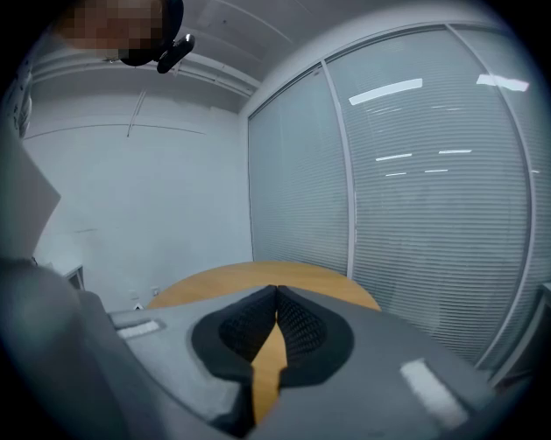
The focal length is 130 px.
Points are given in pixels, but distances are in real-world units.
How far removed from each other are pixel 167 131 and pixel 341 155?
5.983 ft

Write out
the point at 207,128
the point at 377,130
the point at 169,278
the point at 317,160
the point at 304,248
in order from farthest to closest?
the point at 207,128, the point at 169,278, the point at 304,248, the point at 317,160, the point at 377,130

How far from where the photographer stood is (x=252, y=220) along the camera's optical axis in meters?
1.514

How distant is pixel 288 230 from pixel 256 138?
1.139m

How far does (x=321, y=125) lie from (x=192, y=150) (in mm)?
1429

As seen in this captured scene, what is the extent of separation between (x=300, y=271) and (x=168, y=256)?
52.98 inches

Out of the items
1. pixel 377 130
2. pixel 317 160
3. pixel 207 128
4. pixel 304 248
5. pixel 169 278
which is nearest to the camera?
pixel 377 130

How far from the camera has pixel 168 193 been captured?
1.177 metres

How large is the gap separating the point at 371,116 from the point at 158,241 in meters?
2.037

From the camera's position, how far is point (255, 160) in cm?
143.0

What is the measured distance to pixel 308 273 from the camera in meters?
0.758

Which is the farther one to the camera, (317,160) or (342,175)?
(317,160)

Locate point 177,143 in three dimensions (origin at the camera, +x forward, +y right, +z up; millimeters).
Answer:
(1210, -1143, 903)

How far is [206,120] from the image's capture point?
142.0 centimetres

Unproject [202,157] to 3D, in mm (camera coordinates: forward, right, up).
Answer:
(1418, -890, 775)

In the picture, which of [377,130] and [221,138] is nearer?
[377,130]

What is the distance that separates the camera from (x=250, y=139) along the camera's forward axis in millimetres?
1491

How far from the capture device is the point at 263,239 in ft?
4.539

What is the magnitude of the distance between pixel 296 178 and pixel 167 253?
1.481 metres

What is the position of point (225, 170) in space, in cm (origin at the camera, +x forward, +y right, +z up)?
(161.3, -65.3, 65.5)

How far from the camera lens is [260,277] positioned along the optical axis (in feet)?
2.416

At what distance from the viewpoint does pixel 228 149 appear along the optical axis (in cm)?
163.5

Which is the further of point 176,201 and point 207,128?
point 207,128
